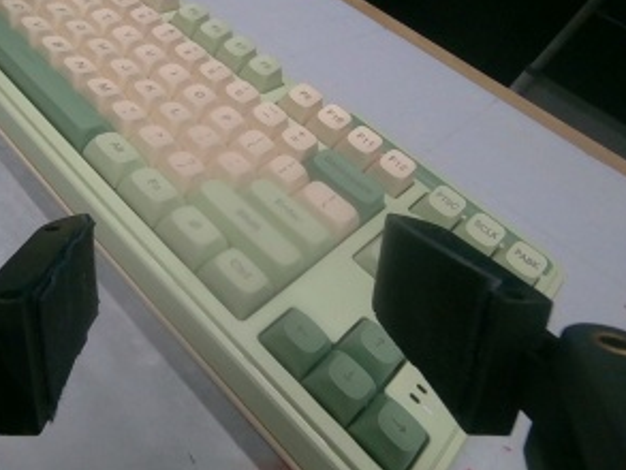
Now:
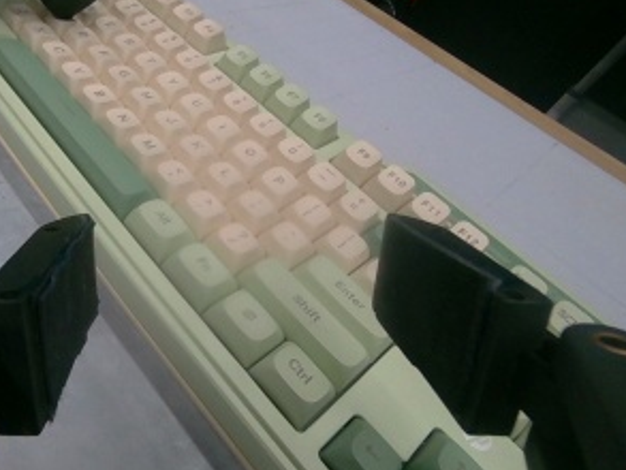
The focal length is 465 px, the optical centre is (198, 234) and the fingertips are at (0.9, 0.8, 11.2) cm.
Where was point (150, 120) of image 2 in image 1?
[106, 67]
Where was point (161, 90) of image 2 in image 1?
[116, 42]
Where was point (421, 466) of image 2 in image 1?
[348, 344]
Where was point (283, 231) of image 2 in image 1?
[227, 159]
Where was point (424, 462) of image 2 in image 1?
[350, 341]
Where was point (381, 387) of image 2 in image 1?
[315, 286]
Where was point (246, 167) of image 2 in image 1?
[196, 107]
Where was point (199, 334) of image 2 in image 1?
[159, 252]
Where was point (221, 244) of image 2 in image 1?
[170, 168]
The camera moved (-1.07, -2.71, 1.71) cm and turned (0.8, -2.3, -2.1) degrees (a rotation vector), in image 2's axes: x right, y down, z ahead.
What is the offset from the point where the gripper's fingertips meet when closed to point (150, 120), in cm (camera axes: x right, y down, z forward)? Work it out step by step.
In image 1: (106, 67)
Lens distortion: small
With the camera's turn undone = (106, 67) rotated by (-0.8, 2.3, 2.1) degrees = (132, 73)
Parallax in y = 73 - 120 = -47 px
Pixels from centre = 73 - 234 = -161 px
Depth = (focal length × move down - pixels from centre × move ahead) / parallax = (465 × (-2.71) - (-161) × 1.71) / (-47) = (-1260.15 - (-275.31)) / (-47) = -984.84 / (-47) = 21.0 cm
Right of the camera = (x - centre x) × depth / focal length = (150 - 198) × 21.0 / 465 = -2.2 cm
Down from the camera = (y - centre y) × depth / focal length = (120 - 234) × 21.0 / 465 = -5.1 cm
From the fingertips = (right, down, depth) - fingertips = (-2.2, -5.1, 21.0) - (0.9, 0.8, 11.2) = (-3.1, -5.9, 9.8) cm
If I closed now, would that point be between the fingertips? no
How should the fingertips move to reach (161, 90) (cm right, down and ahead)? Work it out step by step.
In image 1: (116, 42)
Lens distortion: small
With the camera's turn undone = (116, 42) rotated by (-0.8, 2.3, 2.1) degrees = (142, 48)
Parallax in y = 48 - 90 = -42 px
Pixels from centre = 48 - 234 = -186 px
Depth = (focal length × move down - pixels from centre × move ahead) / parallax = (465 × (-2.71) - (-186) × 1.71) / (-42) = (-1260.15 - (-318.06)) / (-42) = -942.09 / (-42) = 22.4 cm
Right of the camera = (x - centre x) × depth / focal length = (161 - 198) × 22.4 / 465 = -1.8 cm
Down from the camera = (y - centre y) × depth / focal length = (90 - 234) × 22.4 / 465 = -6.9 cm
From the fingertips = (right, down, depth) - fingertips = (-1.8, -6.9, 22.4) - (0.9, 0.8, 11.2) = (-2.7, -7.7, 11.2) cm
If I closed now, would that point be between the fingertips? no
